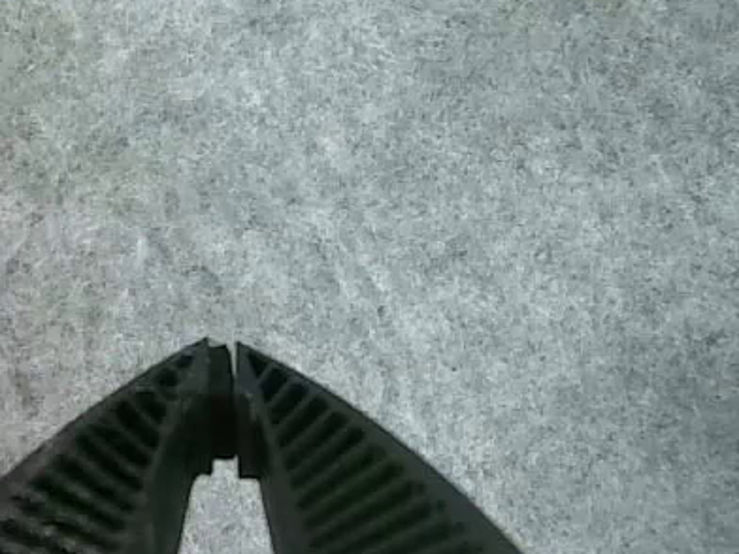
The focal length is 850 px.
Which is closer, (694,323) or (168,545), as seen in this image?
(168,545)

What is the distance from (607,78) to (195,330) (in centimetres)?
12.3

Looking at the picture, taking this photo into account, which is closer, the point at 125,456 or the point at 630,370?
the point at 125,456

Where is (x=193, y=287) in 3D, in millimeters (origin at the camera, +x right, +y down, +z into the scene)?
(-48, 3, 229)

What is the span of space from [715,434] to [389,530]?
151 millimetres

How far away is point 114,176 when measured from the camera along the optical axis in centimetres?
22.7

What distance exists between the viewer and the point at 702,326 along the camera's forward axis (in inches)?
8.60

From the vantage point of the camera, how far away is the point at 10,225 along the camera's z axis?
0.232 metres

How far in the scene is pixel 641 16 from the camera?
0.686 feet

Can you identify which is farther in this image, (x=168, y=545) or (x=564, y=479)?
(x=564, y=479)

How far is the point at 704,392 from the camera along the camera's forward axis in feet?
0.724

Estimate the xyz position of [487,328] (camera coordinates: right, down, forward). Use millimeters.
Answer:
(30, 13, 223)

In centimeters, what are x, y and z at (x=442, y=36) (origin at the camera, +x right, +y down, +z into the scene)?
(1.8, -6.0, 21.4)

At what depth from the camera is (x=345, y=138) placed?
0.722ft

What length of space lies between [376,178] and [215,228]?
1.77 inches

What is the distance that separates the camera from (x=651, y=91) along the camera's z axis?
0.693 ft

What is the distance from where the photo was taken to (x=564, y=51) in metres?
0.212

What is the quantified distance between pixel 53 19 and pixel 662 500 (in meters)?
0.201

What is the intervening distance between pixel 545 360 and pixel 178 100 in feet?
0.383

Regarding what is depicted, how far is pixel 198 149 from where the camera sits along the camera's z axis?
0.224 m

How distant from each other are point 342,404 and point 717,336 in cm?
13.4
